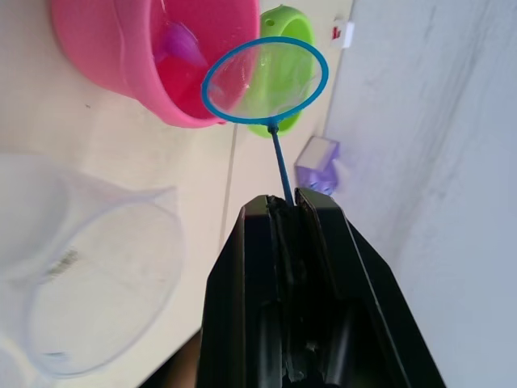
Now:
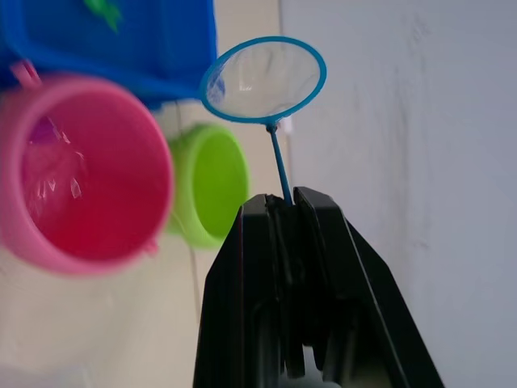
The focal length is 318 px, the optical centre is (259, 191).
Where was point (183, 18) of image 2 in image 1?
out of view
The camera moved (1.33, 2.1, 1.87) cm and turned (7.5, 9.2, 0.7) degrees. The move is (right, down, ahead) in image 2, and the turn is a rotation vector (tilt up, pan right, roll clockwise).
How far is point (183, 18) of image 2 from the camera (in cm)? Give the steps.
Match in image 1: out of view, so can't triangulate
Estimated depth ≈ 30.0 cm
